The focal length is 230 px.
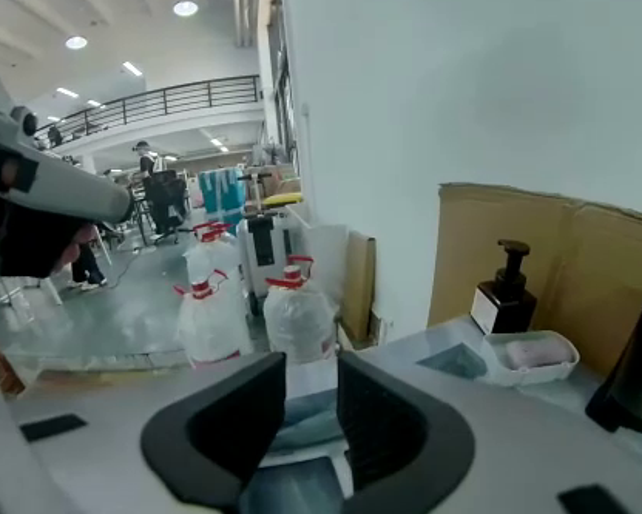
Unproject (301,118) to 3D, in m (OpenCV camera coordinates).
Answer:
(-0.147, -1.085, 1.634)

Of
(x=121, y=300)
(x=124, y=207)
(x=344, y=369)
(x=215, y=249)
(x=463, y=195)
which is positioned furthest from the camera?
(x=121, y=300)

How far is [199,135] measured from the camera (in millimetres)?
5205

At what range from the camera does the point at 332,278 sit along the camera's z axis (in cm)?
112.1

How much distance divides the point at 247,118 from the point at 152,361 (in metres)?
5.984

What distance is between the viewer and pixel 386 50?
1.758 ft

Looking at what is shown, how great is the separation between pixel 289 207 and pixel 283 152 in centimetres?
266.4

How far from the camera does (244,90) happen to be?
4.998m

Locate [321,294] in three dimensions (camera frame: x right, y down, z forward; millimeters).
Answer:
(3, 133, 827)

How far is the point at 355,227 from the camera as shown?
106.8 cm

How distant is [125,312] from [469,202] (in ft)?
7.319

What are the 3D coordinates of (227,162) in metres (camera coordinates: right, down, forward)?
(-2.535, -2.547, 5.738)

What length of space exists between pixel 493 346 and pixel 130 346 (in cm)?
175.2

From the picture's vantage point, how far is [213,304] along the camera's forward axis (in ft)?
2.519

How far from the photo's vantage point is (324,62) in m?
0.996

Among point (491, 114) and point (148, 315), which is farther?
point (148, 315)

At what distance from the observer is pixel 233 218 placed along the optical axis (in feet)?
7.319

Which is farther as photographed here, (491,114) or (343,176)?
(343,176)

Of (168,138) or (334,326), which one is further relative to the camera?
(168,138)

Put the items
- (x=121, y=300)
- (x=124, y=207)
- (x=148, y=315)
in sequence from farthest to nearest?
1. (x=121, y=300)
2. (x=148, y=315)
3. (x=124, y=207)

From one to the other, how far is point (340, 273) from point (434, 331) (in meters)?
0.791

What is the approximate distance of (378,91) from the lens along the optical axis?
0.644 m

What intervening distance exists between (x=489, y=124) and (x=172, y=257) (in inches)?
120.66
